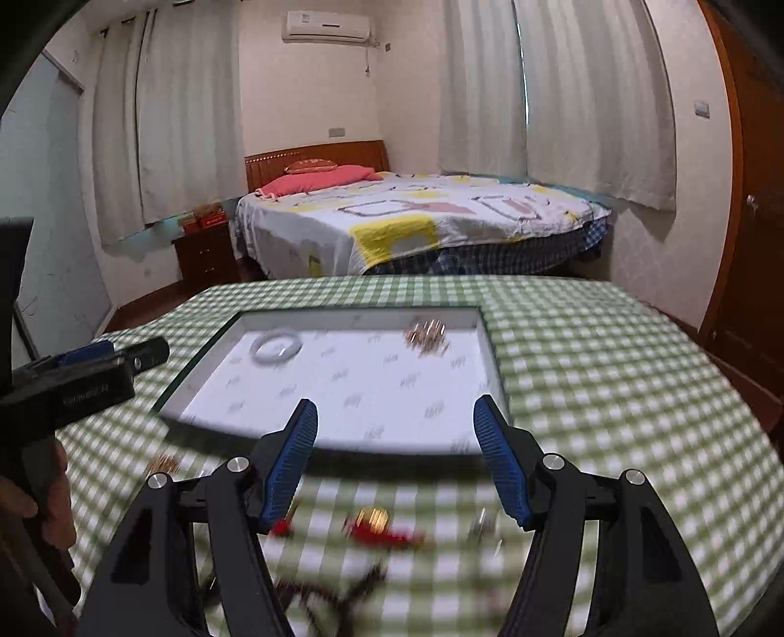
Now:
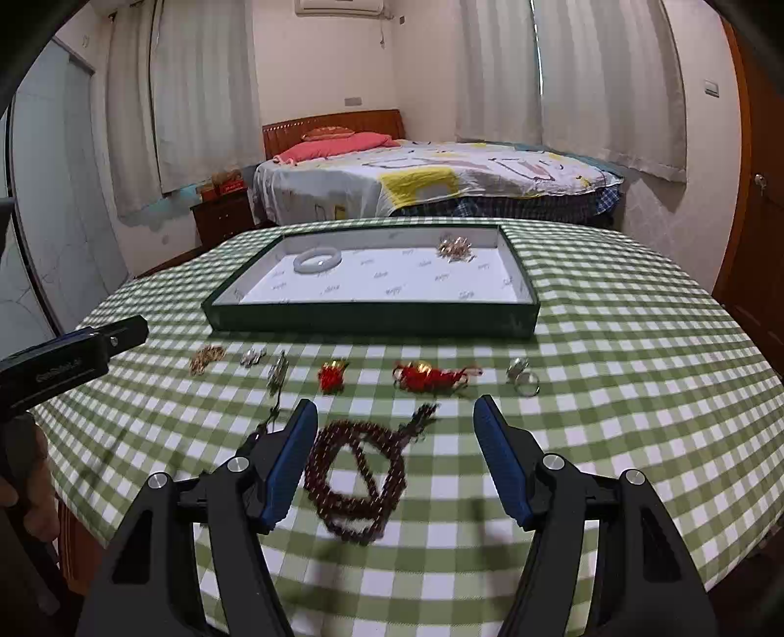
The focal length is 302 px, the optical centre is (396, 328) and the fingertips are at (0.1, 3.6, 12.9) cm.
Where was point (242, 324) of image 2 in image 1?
[196, 430]
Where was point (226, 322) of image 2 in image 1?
[178, 429]
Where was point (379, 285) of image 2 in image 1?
[338, 392]
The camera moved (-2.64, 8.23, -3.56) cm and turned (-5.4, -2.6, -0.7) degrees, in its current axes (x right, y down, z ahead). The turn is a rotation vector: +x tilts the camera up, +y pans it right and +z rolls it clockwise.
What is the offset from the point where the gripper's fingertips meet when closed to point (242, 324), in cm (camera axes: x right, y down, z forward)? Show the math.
Match in image 1: (196, 430)
Lens distortion: too large to triangulate
Estimated depth ≈ 27.7 cm
Right of the camera ≈ -15.6 cm
Down from the camera ≈ -0.4 cm
Offset = (right, down, depth) - fingertips = (-15.6, -0.4, 27.7) - (0.1, 3.6, 12.9) = (-15.7, -4.0, 14.8) cm
Would the fingertips close on that exact spot? no
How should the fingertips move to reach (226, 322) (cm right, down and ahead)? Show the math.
Match in image 1: (178, 429)
Lens distortion: too large to triangulate
Estimated depth ≈ 27.9 cm
Right of the camera ≈ -17.8 cm
Down from the camera ≈ -0.6 cm
Offset = (right, down, depth) - fingertips = (-17.8, -0.6, 27.9) - (0.1, 3.6, 12.9) = (-17.9, -4.2, 15.0) cm
Would the fingertips close on that exact spot? no
